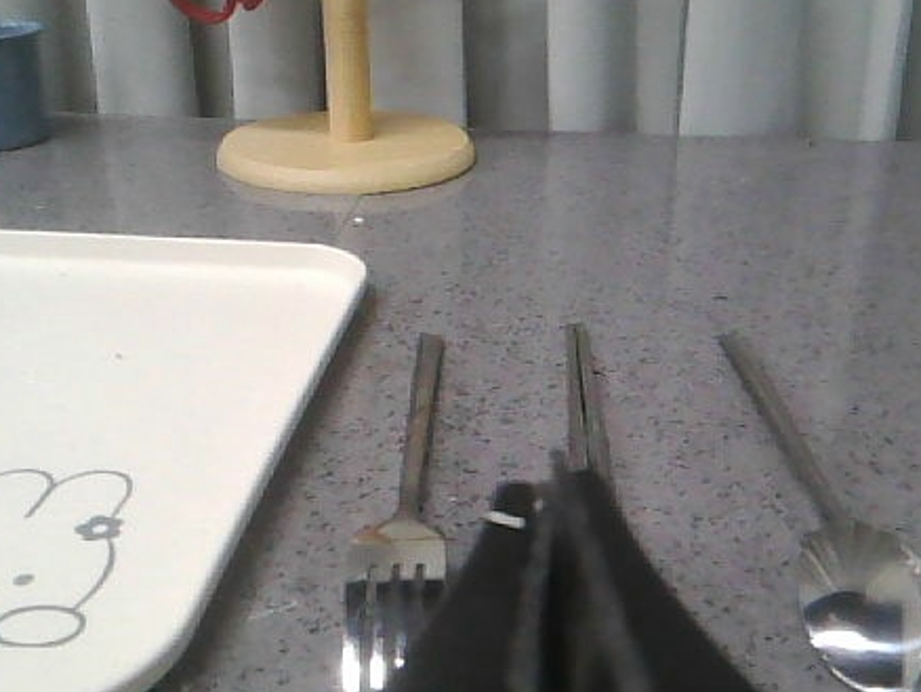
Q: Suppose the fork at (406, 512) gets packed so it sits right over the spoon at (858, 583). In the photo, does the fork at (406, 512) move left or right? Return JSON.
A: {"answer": "right"}
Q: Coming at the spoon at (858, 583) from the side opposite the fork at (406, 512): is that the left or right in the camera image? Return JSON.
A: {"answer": "right"}
